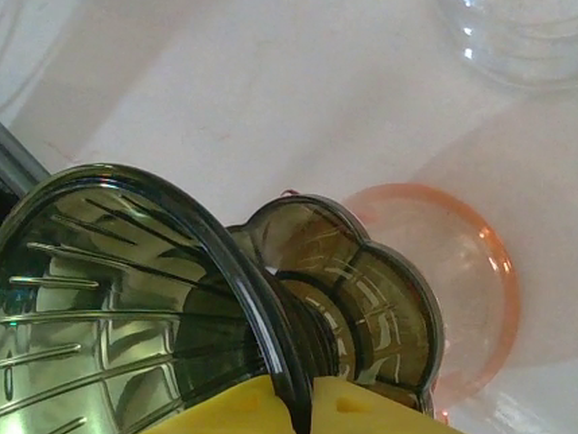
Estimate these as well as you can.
Question: Please tell me the depth of the point at <575, 266> as seen from the camera.
Answer: 219 millimetres.

Question: Which sits in front relative to the camera, the point at <57, 367> or the point at <561, 11>?
Answer: The point at <57, 367>.

Question: Of the point at <240, 290> and the point at <514, 417>, which sits deeper in the scene?
Answer: The point at <514, 417>.

